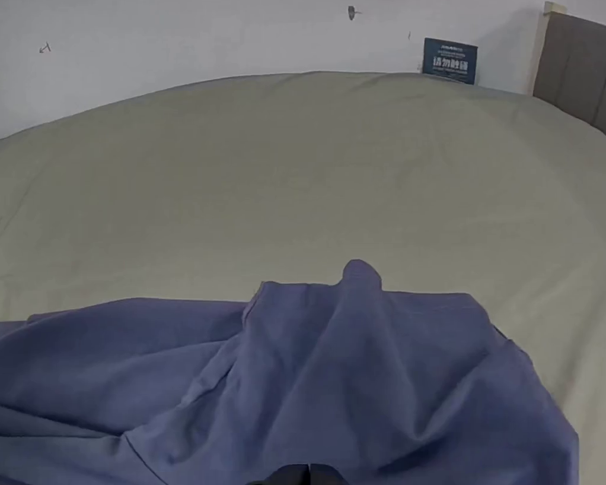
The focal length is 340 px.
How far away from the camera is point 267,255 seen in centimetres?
28.3

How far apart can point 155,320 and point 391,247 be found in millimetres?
202

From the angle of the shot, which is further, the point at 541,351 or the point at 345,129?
the point at 345,129

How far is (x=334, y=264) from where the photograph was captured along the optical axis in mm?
272

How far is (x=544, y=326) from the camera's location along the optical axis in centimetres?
21.7

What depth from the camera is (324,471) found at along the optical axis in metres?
0.09

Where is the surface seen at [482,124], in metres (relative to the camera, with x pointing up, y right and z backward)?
(0.228, 0.317, -0.541)

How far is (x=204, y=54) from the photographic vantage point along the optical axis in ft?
3.00

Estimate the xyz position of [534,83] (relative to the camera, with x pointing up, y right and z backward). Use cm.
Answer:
(54.5, 70.6, -84.2)

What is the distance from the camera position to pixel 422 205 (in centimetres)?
33.4

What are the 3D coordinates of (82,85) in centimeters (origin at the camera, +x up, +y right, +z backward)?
(57.0, -72.2, -91.8)

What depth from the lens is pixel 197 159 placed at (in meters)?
0.44

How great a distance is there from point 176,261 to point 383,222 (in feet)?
0.63

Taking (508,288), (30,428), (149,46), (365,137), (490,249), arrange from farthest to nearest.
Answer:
(149,46) → (365,137) → (490,249) → (508,288) → (30,428)

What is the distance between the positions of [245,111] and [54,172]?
1.192 feet

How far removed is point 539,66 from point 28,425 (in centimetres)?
131.6

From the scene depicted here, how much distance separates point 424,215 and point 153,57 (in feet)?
3.24

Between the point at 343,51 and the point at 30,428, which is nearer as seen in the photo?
the point at 30,428

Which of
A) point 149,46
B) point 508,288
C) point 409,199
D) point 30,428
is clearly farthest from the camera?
point 149,46

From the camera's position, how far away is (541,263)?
269 millimetres

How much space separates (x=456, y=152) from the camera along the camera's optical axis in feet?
1.43

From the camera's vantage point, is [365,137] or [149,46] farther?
[149,46]

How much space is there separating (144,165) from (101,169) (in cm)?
8.7
